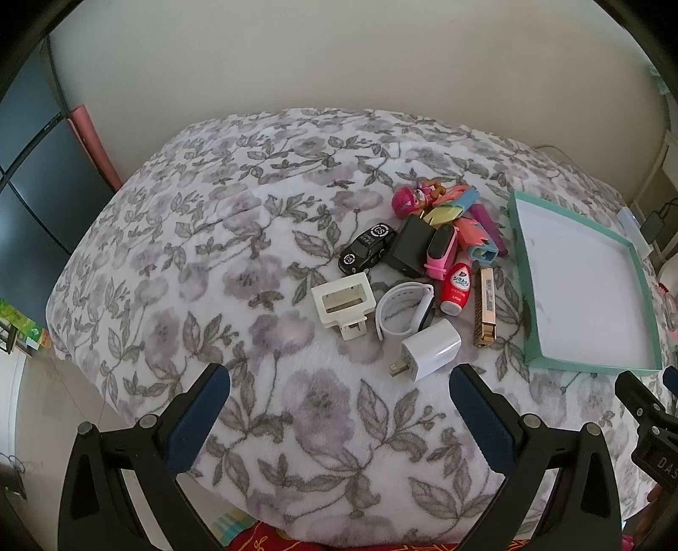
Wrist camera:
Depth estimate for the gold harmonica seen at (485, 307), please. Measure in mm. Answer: 217 millimeters
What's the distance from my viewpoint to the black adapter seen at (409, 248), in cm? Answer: 23.7 centimeters
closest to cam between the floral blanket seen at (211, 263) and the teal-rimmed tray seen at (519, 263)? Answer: The teal-rimmed tray
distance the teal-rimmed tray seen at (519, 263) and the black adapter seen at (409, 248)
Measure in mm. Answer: 148 millimeters
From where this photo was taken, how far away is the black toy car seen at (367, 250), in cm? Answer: 25.6 centimeters
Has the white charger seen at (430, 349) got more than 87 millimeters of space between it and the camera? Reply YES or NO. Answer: YES
